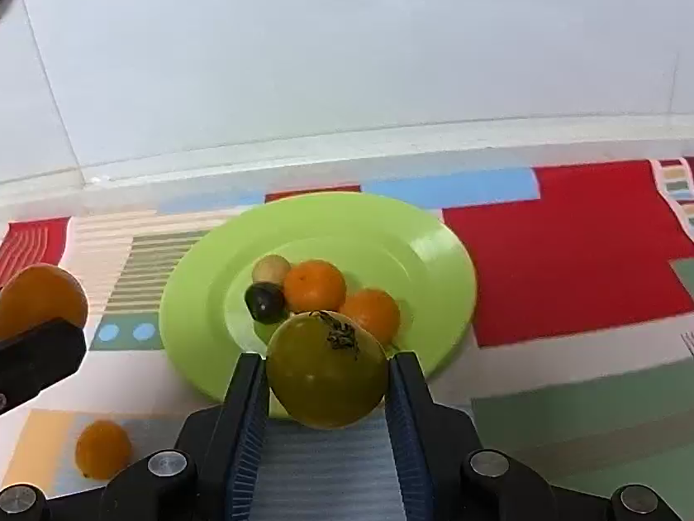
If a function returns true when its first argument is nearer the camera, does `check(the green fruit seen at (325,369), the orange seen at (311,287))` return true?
yes
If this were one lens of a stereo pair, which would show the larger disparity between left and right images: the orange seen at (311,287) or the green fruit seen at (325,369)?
the green fruit
